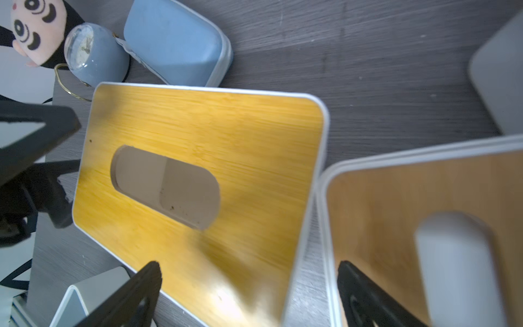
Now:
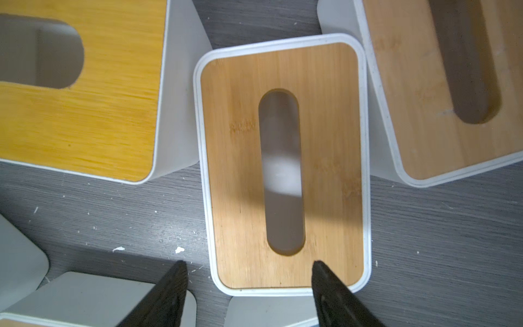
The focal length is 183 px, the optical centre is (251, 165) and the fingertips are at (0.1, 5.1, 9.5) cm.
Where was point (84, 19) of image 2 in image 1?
[226, 171]
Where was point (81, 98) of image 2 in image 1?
[210, 244]
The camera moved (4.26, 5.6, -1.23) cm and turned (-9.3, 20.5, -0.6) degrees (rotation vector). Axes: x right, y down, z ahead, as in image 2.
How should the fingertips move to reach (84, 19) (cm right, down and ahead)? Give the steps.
Same point in image 1: (226, 171)
Lens distortion: small, but non-square pixels can throw off triangulation
Depth by eye ≈ 10.3 cm
Right of the camera ≈ -9.4 cm
Down from the camera ≈ -7.7 cm
From the fingertips = (right, down, depth) − fingertips = (-9.4, -7.7, 10.3) − (0.1, 5.1, 9.5) = (-9.5, -12.8, 0.8) cm
Would closing now pinch that exact spot? no
